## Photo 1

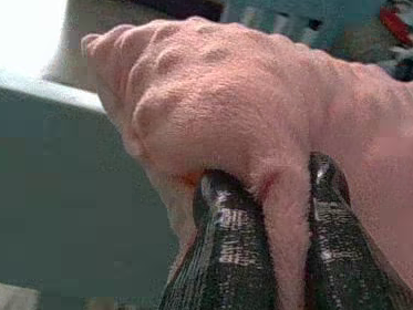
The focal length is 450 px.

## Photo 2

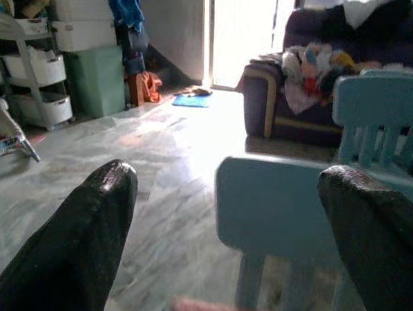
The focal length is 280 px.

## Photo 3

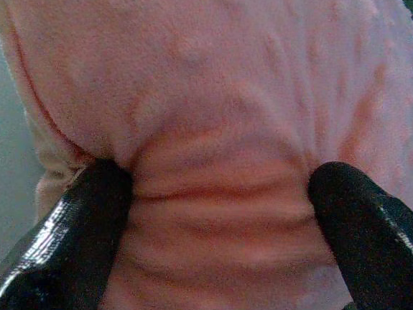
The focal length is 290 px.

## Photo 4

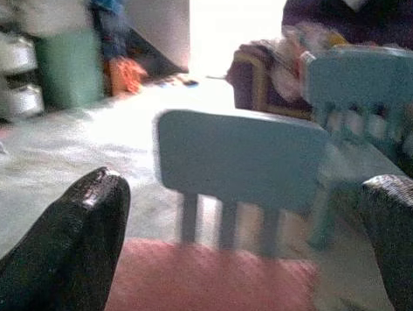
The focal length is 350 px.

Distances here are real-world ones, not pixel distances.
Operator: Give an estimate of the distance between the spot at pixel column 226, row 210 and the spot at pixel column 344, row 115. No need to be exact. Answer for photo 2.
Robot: Roughly 79 centimetres.
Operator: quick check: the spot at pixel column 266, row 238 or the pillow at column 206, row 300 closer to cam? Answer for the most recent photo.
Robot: The pillow at column 206, row 300 is closer.
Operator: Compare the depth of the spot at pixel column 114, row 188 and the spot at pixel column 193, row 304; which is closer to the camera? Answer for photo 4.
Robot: I'd say the spot at pixel column 114, row 188.
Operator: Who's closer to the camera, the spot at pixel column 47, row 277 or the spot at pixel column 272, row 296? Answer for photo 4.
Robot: The spot at pixel column 47, row 277 is in front.
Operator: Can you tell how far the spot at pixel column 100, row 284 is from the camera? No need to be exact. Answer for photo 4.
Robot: 8 centimetres or so.
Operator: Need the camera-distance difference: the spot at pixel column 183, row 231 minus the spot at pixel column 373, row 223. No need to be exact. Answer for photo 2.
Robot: Around 119 centimetres deeper.
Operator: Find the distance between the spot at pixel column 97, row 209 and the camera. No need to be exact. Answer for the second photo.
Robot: About 7 centimetres.
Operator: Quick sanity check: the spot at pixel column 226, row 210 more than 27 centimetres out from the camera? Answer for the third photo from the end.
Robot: yes
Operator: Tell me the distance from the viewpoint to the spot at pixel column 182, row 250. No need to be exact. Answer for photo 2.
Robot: It's 117 centimetres away.
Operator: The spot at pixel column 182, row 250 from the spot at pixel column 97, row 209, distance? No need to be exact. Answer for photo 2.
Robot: Just about 116 centimetres.
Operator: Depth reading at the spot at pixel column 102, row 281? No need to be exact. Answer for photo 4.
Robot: Its depth is about 8 centimetres.
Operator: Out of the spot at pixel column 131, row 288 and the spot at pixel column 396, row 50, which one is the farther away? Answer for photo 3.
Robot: The spot at pixel column 396, row 50.
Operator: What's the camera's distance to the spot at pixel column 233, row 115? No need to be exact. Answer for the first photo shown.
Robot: Estimated at 9 centimetres.
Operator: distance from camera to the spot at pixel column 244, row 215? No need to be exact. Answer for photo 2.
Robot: Roughly 53 centimetres from the viewpoint.
